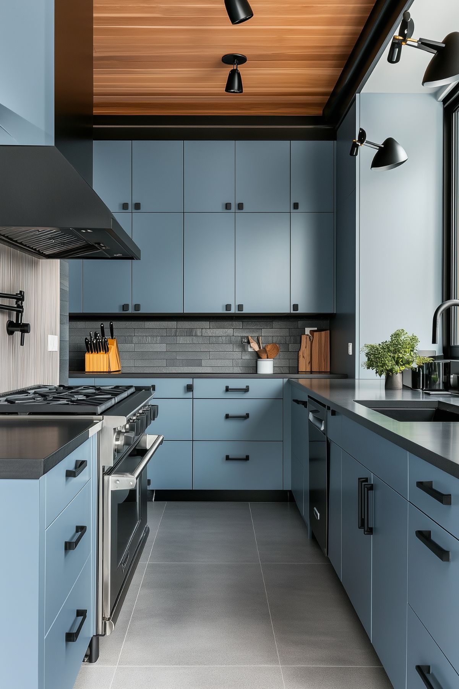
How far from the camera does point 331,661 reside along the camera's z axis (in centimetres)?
176

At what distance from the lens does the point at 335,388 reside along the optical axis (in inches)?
108

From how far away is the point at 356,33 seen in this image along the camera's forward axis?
9.38ft

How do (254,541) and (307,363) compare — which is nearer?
(254,541)

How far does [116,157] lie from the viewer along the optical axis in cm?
389

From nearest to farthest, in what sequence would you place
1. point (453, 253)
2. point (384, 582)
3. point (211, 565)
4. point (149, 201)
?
point (384, 582) → point (211, 565) → point (453, 253) → point (149, 201)

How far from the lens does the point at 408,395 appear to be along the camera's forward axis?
2.46m

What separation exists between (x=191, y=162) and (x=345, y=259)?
1.36m

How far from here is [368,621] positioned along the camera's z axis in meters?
1.68

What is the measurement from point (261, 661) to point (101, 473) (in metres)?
0.84

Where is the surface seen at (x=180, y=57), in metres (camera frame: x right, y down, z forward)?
(-0.29, -1.72, 3.12)

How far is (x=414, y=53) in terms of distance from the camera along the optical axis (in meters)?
2.85

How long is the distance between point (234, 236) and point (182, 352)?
40.4 inches

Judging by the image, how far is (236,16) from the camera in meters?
2.22

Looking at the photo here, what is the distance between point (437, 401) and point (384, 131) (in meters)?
1.95

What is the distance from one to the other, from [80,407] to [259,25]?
2291 mm

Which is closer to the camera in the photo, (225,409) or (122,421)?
(122,421)

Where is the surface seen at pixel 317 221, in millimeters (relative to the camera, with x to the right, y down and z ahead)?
(656, -919, 3906)

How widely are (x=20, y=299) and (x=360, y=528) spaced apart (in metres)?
1.72

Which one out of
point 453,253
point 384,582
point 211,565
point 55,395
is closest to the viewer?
point 384,582

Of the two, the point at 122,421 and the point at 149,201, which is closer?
the point at 122,421

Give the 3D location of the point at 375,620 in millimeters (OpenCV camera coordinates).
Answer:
(449, 847, 1601)

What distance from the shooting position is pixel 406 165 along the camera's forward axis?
10.9 ft
